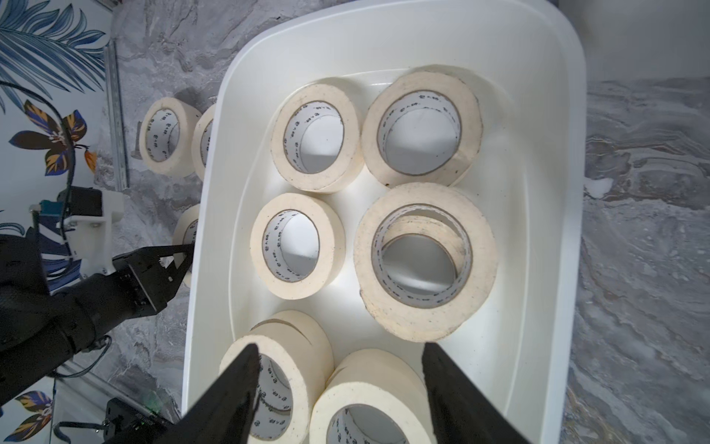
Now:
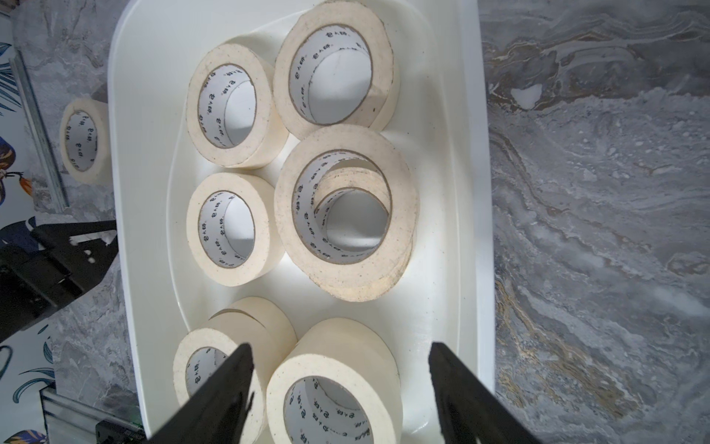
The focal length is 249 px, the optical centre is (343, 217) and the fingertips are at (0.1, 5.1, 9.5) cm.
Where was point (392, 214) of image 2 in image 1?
[471, 272]
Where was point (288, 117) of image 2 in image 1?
[372, 160]
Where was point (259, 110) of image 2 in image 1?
[344, 147]
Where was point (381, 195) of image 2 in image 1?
[451, 248]
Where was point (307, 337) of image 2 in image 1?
[353, 363]
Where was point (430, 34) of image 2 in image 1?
[514, 114]
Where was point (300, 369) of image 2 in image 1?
[352, 395]
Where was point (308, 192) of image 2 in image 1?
[383, 231]
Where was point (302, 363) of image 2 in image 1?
[355, 390]
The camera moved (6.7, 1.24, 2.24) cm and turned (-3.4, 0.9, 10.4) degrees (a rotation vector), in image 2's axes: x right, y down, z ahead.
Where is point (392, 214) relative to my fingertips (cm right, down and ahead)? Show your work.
Same point in image 1: (471, 272)
Lens distortion: small
Without the rotation = (471, 272) rotated by (3.4, -0.9, -10.4) degrees = (471, 233)
Shift in x = 471 - 392 = 79 px
Pixels from centre = 471 - 343 = 128 px
Depth = (focal length · move right - pixels from centre · move ahead) / shift = (249 · 6.7 - 128 · 2.24) / 79 = (1668.3 - 286.72) / 79 = 1381.58 / 79 = 17.5 cm
Right of the camera = (x - centre x) · depth / focal length = (392 - 343) · 17.5 / 249 = 3.4 cm
Down from the camera = (y - centre y) · depth / focal length = (214 - 217) · 17.5 / 249 = -0.2 cm
From the fingertips = (right, down, depth) - fingertips = (3.4, -0.2, 17.5) - (0.1, 5.1, 9.5) = (3.3, -5.3, 8.0) cm
Between the fingers? no
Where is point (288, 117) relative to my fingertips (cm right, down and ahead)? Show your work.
Same point in image 1: (372, 160)
Lens distortion: small
Without the rotation = (372, 160) rotated by (3.4, -0.9, -10.4) degrees = (356, 140)
Shift in x = 356 - 288 = 68 px
Pixels from centre = 356 - 343 = 13 px
Depth = (focal length · move right - pixels from centre · move ahead) / shift = (249 · 6.7 - 13 · 2.24) / 68 = (1668.3 - 29.12) / 68 = 1639.18 / 68 = 24.1 cm
Right of the camera ≈ -5.3 cm
Down from the camera ≈ -9.0 cm
From the fingertips = (right, down, depth) - fingertips = (-5.3, -9.0, 24.1) - (0.1, 5.1, 9.5) = (-5.4, -14.1, 14.6) cm
Between the fingers? no
